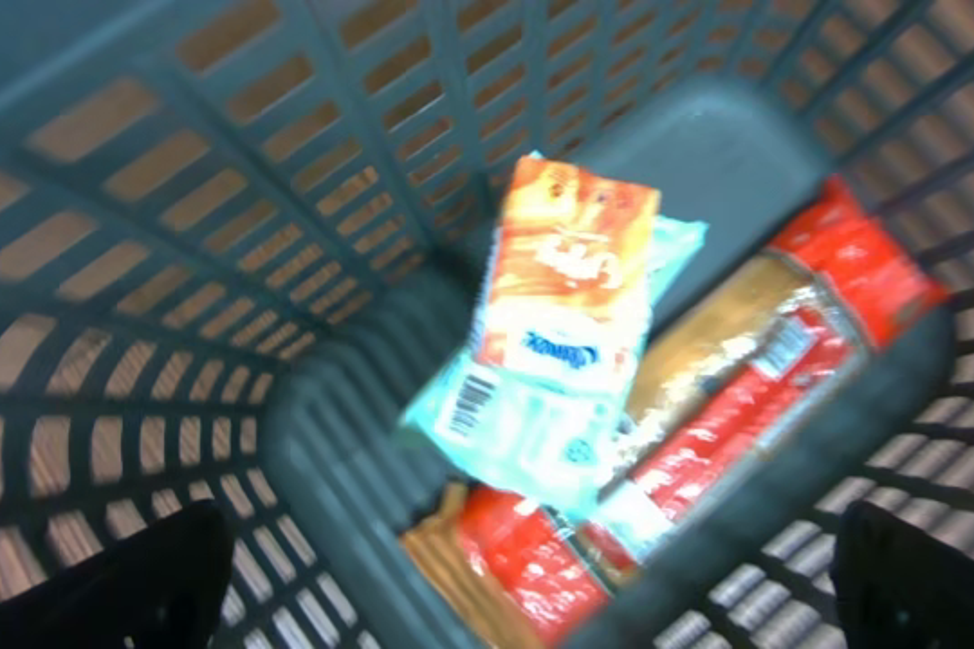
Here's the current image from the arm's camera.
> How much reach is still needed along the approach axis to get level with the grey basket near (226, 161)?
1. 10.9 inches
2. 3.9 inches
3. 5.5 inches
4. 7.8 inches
2.
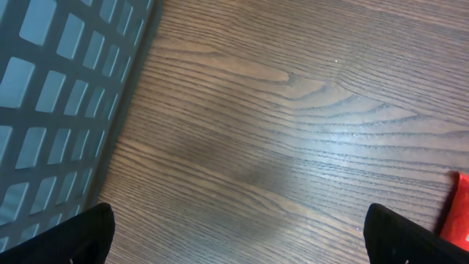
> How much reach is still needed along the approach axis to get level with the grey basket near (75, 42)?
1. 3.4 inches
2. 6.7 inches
1.
